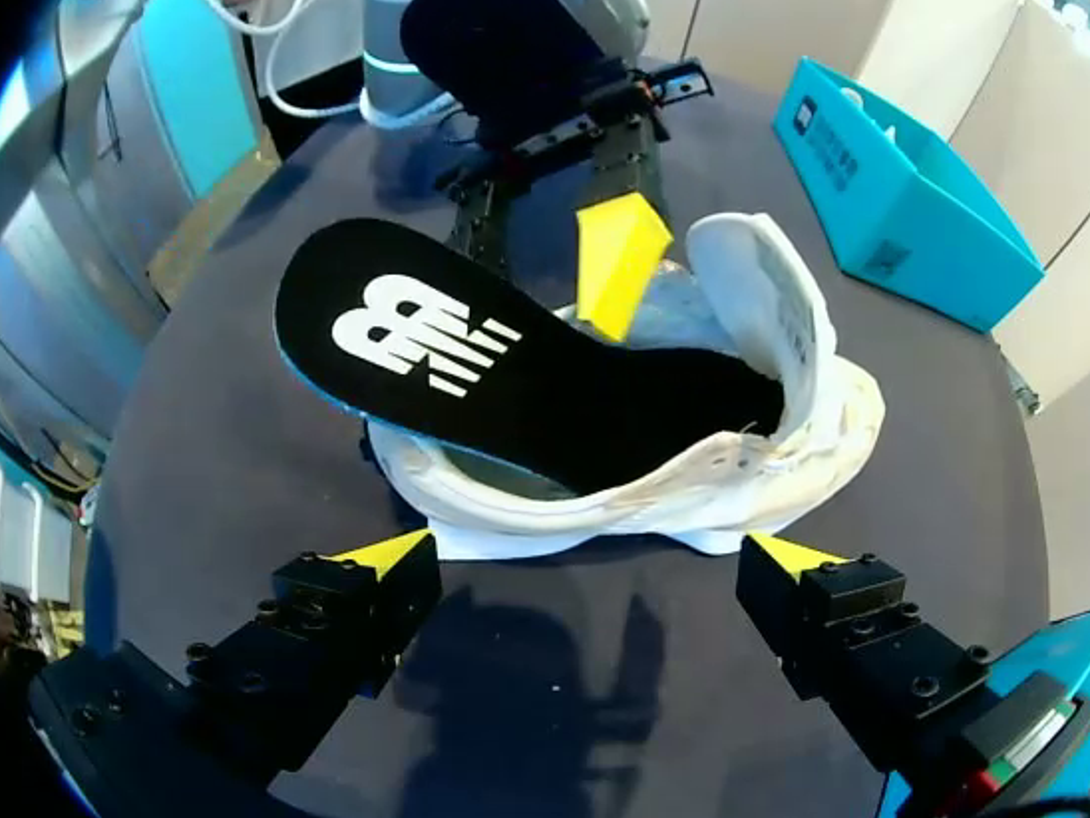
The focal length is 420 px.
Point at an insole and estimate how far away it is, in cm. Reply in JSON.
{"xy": [392, 323], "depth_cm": 8.9}
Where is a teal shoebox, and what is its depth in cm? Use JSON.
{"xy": [913, 225], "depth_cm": 29.3}
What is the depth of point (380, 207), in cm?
31.9
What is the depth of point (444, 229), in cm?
31.3
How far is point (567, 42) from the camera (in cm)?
12.4
